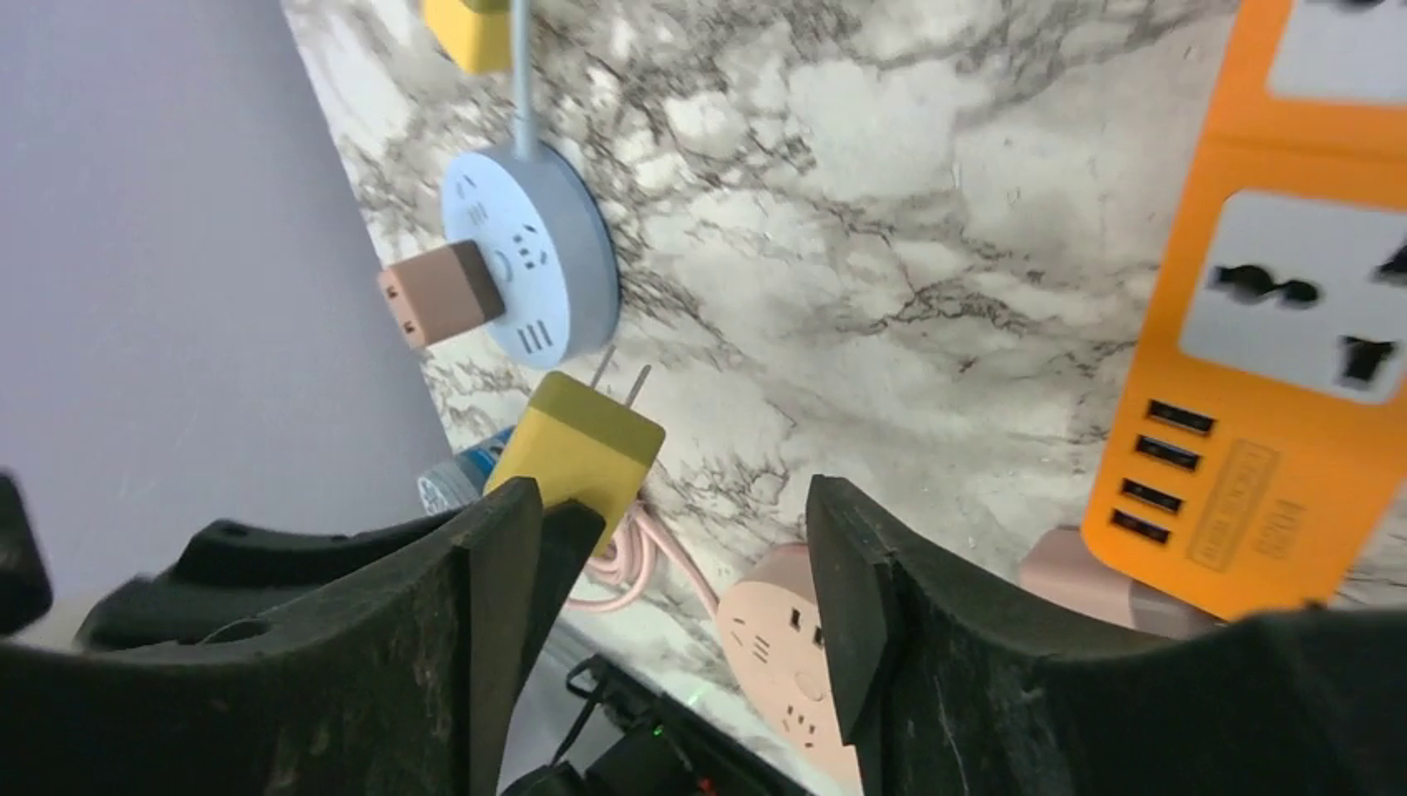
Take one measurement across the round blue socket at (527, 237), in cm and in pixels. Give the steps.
Real span: about 9.8 cm
Edges: (488, 150), (581, 354)
Span in the image = sqrt((581 - 488)^2 + (354 - 150)^2) = 224 px
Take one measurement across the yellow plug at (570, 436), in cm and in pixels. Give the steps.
Real span: about 4.0 cm
Edges: (524, 413), (645, 475)
Span in the image = sqrt((645 - 524)^2 + (475 - 413)^2) = 136 px
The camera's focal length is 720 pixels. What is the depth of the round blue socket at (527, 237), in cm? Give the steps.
Distance from the camera = focal length * real span / span in the image = 720 * 9.8 / 224 = 31.5 cm
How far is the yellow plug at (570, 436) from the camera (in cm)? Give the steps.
Distance from the camera = focal length * real span / span in the image = 720 * 4.0 / 136 = 21.2 cm
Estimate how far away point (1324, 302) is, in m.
0.126
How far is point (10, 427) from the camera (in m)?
0.457
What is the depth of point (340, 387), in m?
0.588
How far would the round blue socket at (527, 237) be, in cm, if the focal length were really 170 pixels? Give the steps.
Distance from the camera = focal length * real span / span in the image = 170 * 9.8 / 224 = 7.4 cm
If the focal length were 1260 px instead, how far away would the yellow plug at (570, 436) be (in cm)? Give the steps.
Distance from the camera = focal length * real span / span in the image = 1260 * 4.0 / 136 = 37.1 cm
